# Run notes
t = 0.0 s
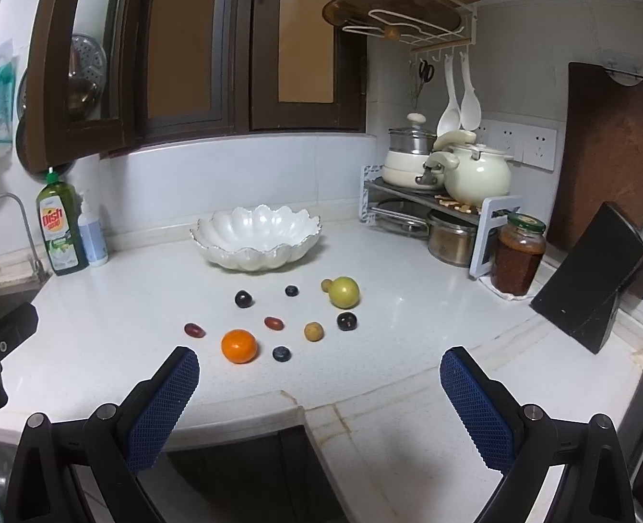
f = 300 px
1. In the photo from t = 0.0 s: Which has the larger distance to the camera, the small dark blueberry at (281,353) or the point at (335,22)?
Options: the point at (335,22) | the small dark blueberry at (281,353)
the point at (335,22)
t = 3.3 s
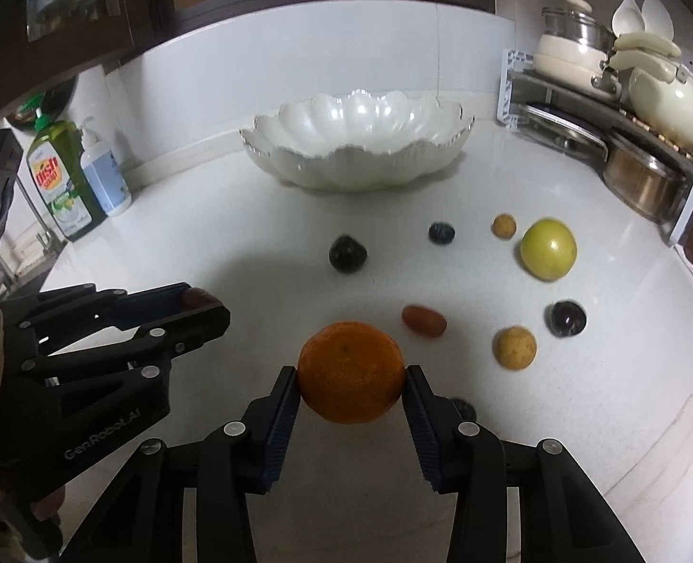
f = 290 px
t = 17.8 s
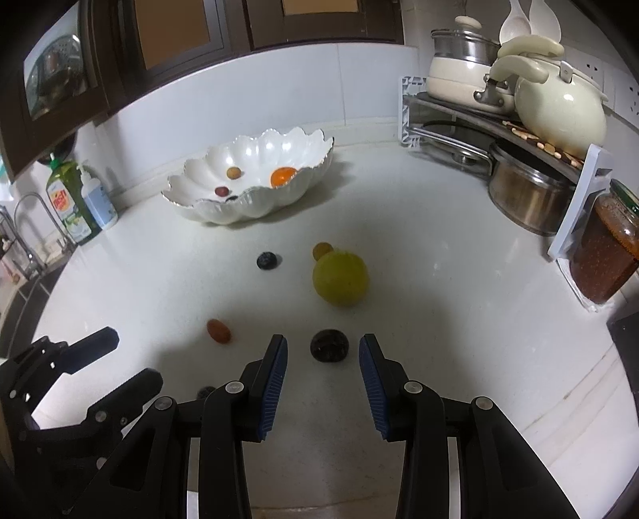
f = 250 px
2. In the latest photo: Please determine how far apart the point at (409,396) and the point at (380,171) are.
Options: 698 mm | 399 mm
399 mm
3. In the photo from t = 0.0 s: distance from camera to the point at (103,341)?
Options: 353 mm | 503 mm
353 mm
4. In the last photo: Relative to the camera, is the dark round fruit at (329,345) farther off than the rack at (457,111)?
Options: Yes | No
No
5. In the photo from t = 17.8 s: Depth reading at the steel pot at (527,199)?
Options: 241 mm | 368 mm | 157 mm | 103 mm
241 mm
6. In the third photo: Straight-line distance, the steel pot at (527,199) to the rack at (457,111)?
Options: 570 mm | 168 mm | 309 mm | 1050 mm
168 mm
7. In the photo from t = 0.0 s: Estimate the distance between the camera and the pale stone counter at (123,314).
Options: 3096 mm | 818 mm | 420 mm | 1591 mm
420 mm
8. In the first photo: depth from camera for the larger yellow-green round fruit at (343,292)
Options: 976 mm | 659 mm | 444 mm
444 mm
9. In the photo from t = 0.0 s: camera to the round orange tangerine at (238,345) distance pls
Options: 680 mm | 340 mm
340 mm
